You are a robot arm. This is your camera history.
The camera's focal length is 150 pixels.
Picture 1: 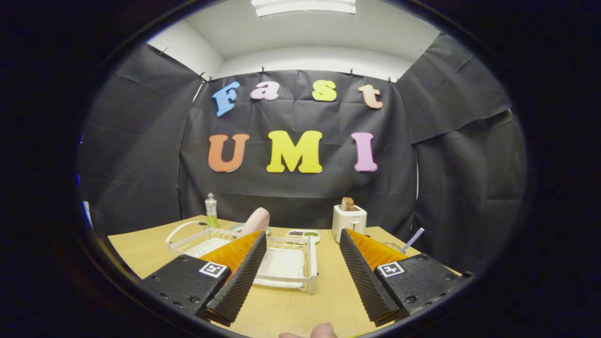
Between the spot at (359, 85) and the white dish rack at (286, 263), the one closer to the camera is the white dish rack at (286, 263).
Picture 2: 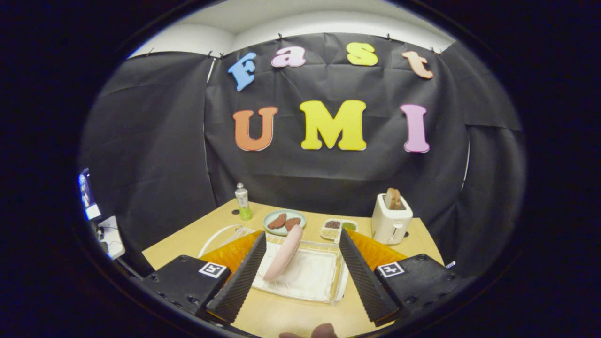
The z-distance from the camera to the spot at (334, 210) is 85.2cm.
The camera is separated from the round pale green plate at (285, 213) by 74.3cm.
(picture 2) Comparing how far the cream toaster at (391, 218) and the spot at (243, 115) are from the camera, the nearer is the cream toaster at (391, 218).
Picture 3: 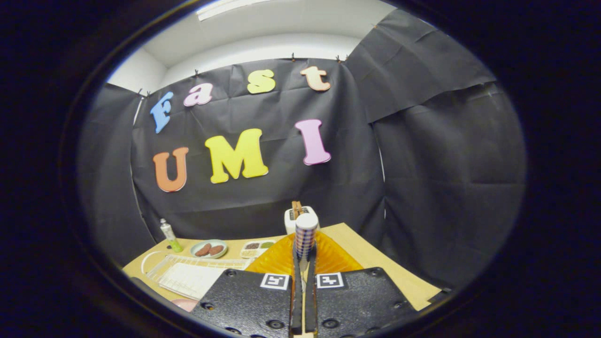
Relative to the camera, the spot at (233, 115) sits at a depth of 79.4cm.
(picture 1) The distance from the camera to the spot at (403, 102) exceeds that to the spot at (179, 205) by 14.9cm.
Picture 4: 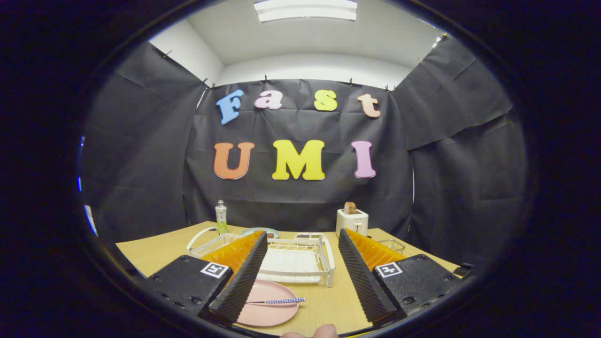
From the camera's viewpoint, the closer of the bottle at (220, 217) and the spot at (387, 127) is the bottle at (220, 217).
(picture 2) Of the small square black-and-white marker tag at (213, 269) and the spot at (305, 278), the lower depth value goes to the small square black-and-white marker tag at (213, 269).
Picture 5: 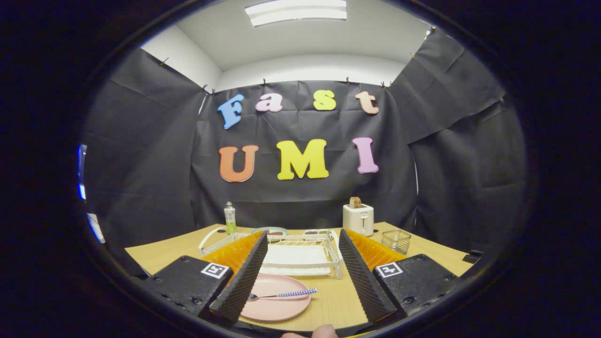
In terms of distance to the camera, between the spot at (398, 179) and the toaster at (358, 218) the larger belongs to the spot at (398, 179).
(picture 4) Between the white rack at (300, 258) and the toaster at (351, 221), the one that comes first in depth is the white rack.
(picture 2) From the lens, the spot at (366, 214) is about 81.5cm away.
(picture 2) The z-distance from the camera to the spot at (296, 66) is 66.6cm.
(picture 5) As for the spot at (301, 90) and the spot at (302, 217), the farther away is the spot at (301, 90).
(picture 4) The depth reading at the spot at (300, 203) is 95.8cm.
